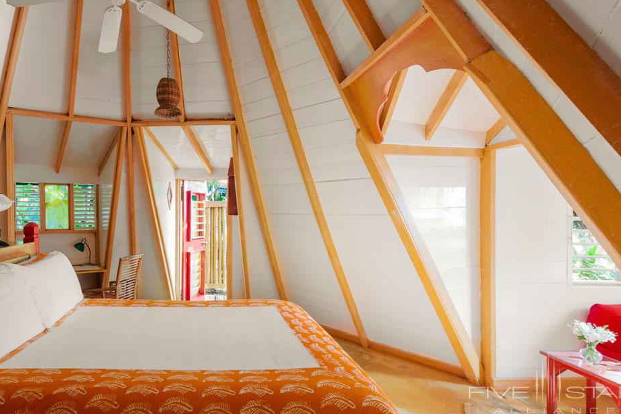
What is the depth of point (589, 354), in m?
2.449
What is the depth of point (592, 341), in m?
2.449
